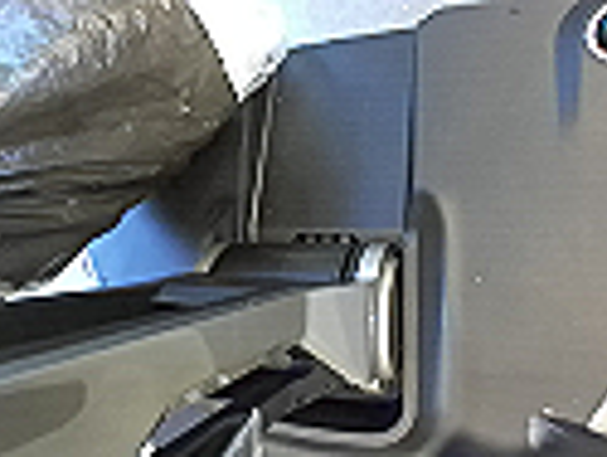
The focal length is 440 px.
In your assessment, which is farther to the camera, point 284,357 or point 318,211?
point 318,211

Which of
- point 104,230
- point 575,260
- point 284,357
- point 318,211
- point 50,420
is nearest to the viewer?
point 50,420

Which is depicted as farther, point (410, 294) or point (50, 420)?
point (410, 294)

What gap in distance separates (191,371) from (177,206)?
0.387 metres

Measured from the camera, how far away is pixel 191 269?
1.683ft

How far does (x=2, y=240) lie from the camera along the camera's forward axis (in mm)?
346

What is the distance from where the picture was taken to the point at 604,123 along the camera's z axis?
0.352m

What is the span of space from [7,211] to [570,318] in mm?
442

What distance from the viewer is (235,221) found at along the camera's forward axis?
0.503 meters

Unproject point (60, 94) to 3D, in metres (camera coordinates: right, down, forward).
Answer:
(-0.168, -0.093, 0.318)

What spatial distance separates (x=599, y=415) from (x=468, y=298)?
0.131 metres

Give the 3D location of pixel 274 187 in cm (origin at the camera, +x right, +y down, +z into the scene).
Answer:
(-3.3, -4.8, 51.2)

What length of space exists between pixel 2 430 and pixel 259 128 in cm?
44.4

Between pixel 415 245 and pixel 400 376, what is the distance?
4.42 inches

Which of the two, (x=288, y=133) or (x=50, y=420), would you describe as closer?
(x=50, y=420)

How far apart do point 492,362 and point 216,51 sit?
0.356 m

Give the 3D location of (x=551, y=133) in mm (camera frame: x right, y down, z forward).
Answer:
(216, -83, 368)

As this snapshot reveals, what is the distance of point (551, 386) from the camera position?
0.344 m

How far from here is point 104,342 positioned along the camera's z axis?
5.78 inches

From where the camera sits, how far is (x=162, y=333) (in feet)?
0.536

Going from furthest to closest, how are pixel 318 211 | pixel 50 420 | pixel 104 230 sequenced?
1. pixel 318 211
2. pixel 104 230
3. pixel 50 420

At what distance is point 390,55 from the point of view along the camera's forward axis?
18.26 inches

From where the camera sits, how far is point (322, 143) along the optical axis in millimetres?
492
